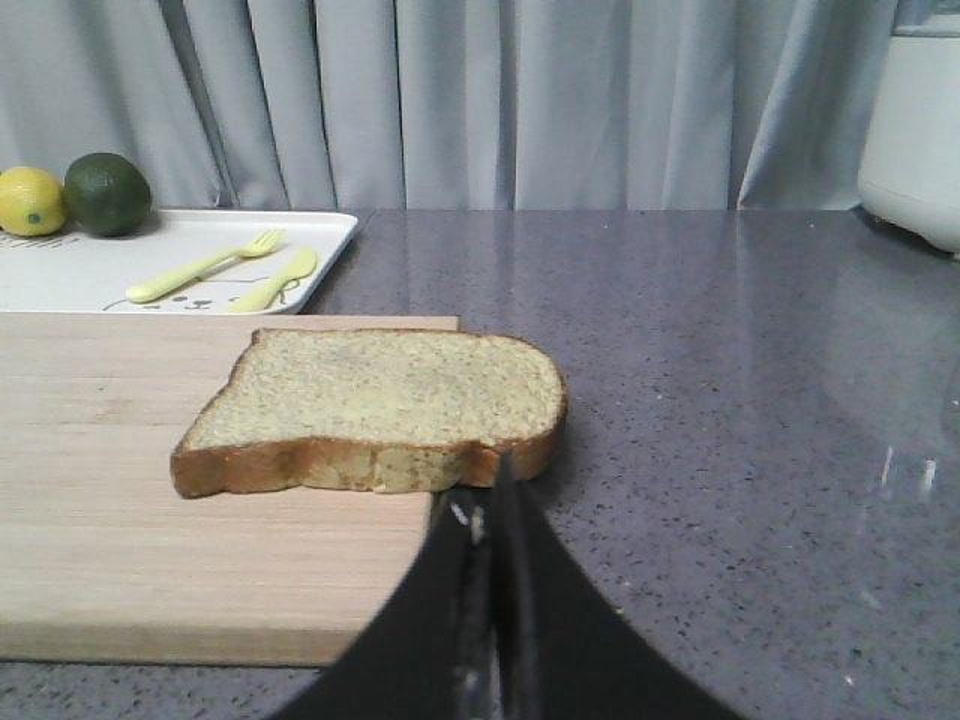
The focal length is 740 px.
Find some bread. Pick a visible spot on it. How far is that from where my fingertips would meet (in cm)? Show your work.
Where the fingertips would meet: pixel (494, 545), depth ≈ 11.7 cm
Bread: pixel (383, 407), depth ≈ 29.5 cm
Forward = object depth − fingertip depth = 29.5 − 11.7 = 17.8 cm
Right of the fingertips ≈ -4.0 cm
Down from the fingertips ≈ -0.6 cm
Straight-line distance = √(forward² + right² + down²) = √(17.8² + (-4.0)² + (-0.6)²) = 18.3 cm
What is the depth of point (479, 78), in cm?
71.9
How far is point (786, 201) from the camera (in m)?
0.753
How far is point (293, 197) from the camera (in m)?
0.767
